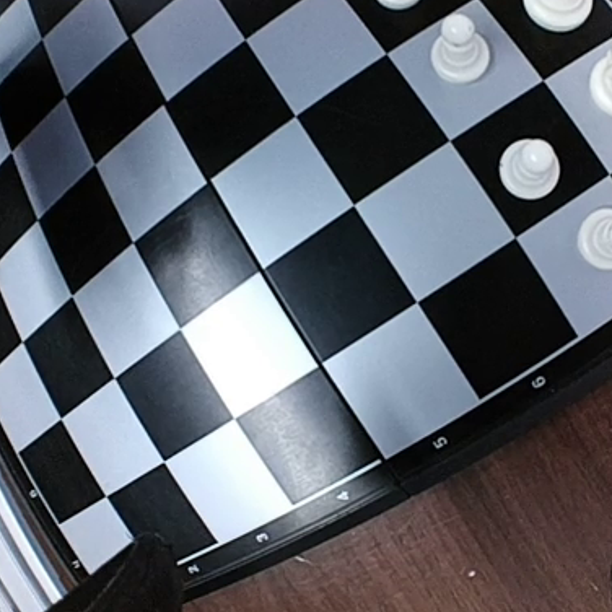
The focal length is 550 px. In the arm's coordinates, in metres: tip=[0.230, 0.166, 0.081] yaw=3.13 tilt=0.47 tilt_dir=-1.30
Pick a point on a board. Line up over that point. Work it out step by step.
Board: at (262, 298)
Going straight down, the gripper lands at: (421, 475)
Offset right in the image ≈ -0.045 m
Offset up in the image ≈ 0.050 m
Image right, in the arm's axes = (cos(yaw), sin(yaw)) = (cos(3.13), sin(3.13)) = (-1.000, 0.012)
Image up, in the arm's axes = (-sin(yaw), cos(yaw)) = (-0.012, -1.000)
Move = offset right * image right + offset up * image up = -0.045 * (-1.000, 0.012) + 0.050 * (-0.012, -1.000) = (0.044, -0.051) m
Goal = tip + move = (0.230, 0.166) + (0.044, -0.051) = (0.274, 0.115) m
Length of the move = sqrt(0.044^2 + (-0.051)^2) = 0.067 m
Lined up already (within 0.02 m)? 0.067 >= 0.02, so no
